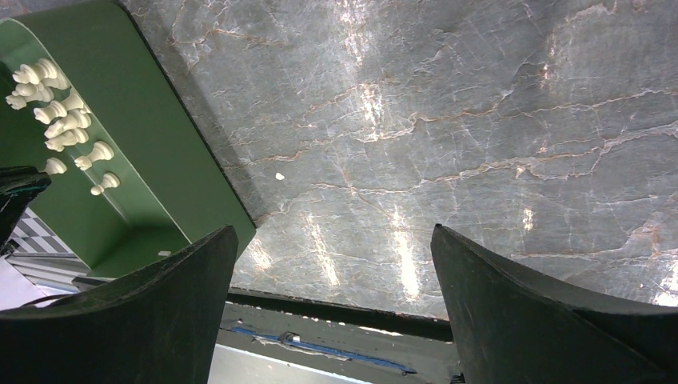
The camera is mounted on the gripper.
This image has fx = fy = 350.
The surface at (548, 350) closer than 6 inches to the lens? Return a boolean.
True

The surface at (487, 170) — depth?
About 7.7 inches

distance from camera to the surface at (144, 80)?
About 8.4 inches

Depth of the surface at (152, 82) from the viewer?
About 8.6 inches

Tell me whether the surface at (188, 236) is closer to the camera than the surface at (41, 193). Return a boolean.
True

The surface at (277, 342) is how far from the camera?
About 17.1 inches

